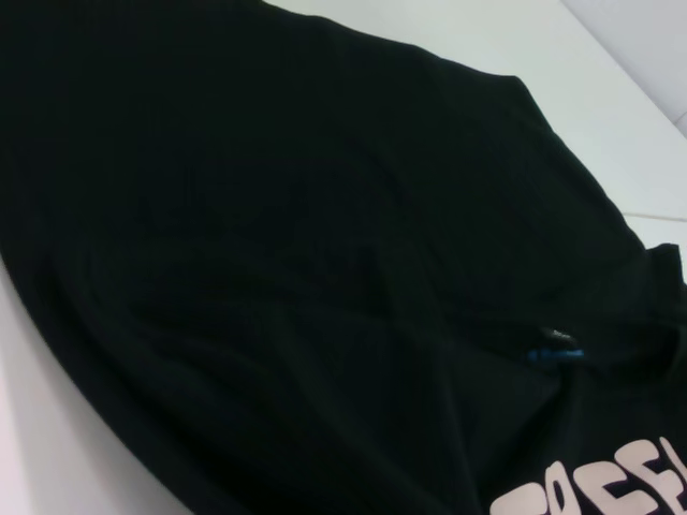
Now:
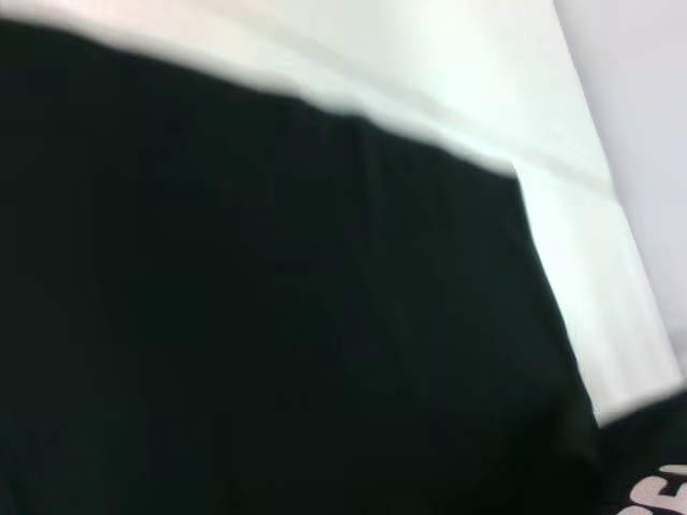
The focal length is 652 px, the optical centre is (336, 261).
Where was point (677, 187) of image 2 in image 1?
out of view
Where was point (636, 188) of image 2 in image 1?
out of view
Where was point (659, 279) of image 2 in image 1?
out of view
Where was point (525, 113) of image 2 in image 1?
[609, 152]
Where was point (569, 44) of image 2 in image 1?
[629, 76]
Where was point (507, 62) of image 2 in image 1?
[571, 110]
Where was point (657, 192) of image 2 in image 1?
out of view
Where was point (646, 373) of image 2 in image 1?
out of view
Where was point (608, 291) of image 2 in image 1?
out of view
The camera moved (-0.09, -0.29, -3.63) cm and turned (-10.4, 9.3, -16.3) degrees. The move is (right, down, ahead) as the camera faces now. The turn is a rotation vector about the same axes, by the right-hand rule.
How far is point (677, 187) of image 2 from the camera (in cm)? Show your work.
Same point in image 1: out of view, so can't triangulate
Depth ≈ 86.4 cm
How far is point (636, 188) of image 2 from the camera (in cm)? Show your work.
Same point in image 1: out of view, so can't triangulate
Depth ≈ 90.5 cm
